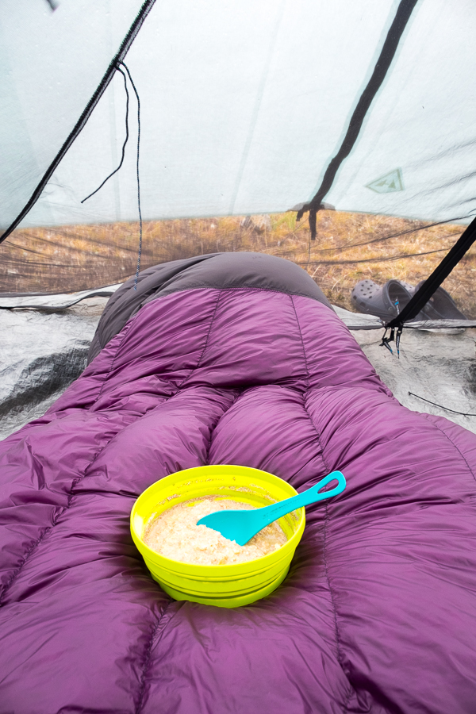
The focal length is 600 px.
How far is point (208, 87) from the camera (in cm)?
129.6
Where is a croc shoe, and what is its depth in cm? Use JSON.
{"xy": [383, 298], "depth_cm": 162.1}
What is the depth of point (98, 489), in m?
0.62
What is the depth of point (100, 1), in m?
1.06
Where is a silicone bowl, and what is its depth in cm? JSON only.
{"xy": [224, 575], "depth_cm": 47.4}
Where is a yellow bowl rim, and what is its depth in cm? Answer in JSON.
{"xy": [227, 566], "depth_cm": 46.7}
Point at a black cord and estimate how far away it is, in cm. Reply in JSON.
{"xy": [138, 179], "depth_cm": 118.5}
